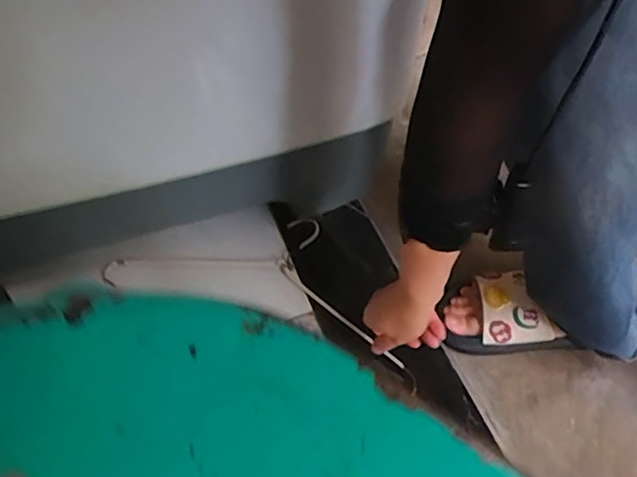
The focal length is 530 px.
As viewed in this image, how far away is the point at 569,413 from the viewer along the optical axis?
610 millimetres

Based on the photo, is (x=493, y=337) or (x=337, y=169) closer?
(x=493, y=337)

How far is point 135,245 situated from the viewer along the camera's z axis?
66.7 centimetres

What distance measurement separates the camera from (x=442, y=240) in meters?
0.426

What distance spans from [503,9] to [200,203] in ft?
1.431

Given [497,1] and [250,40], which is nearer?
[497,1]

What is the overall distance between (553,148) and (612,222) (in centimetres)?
10.5

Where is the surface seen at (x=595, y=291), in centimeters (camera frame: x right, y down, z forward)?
(26.5, 5.1, 50.5)

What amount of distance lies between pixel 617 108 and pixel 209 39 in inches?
13.18

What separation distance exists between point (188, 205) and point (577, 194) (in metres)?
0.438

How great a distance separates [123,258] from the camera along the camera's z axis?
0.669m

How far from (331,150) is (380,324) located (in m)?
0.257

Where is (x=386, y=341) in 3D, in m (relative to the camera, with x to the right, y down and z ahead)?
(0.072, 0.109, 0.558)

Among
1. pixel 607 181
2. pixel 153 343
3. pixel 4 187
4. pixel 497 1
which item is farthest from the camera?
pixel 4 187

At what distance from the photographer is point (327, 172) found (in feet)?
2.314

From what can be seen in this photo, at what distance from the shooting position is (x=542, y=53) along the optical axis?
34.9cm

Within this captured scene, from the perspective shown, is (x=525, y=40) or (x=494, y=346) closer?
(x=525, y=40)

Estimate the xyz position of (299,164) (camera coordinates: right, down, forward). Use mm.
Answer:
(-24, -96, 680)

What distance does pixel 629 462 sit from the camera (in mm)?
587

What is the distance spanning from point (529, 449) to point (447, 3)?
0.480 meters

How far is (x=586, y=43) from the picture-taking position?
350mm

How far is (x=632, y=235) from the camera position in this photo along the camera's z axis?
485 millimetres

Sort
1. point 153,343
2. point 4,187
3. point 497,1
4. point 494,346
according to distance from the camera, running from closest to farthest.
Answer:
point 153,343
point 497,1
point 4,187
point 494,346
